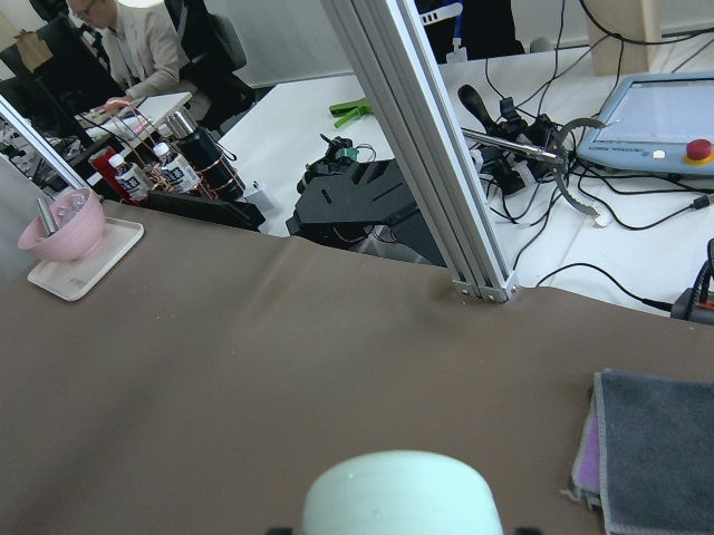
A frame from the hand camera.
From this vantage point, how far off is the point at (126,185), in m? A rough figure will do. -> approx. 1.24 metres
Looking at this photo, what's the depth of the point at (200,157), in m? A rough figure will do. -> approx. 1.19 metres
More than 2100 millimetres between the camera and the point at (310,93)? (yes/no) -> no
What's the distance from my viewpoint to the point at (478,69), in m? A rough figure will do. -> approx. 1.19 metres
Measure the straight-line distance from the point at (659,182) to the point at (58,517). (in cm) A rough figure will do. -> approx. 92 centimetres
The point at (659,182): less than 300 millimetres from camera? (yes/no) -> no
